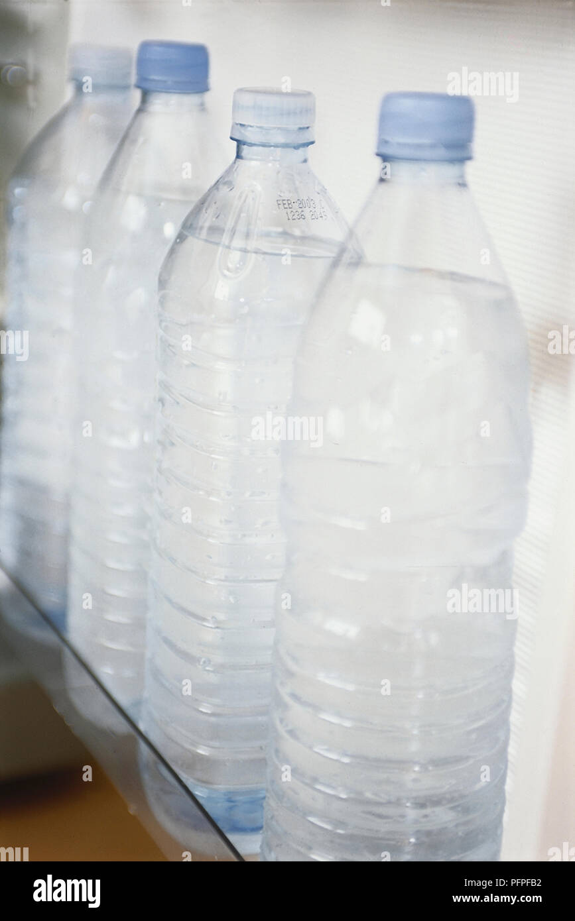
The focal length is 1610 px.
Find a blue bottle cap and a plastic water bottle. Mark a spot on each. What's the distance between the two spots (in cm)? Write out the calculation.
Blue bottle cap: pixel (426, 127), depth ≈ 53.4 cm
Plastic water bottle: pixel (401, 524), depth ≈ 57.8 cm
Offset in the image plane ≈ 13.4 cm
Depth offset = 57.8 − 53.4 = 4.4 cm
Distance = √(offset in the image plane² + depth offset²) = √(13.4² + 4.4²) = 14.1 cm
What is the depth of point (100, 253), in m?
0.747
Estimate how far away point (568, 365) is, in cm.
59.6
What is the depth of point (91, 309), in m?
0.755
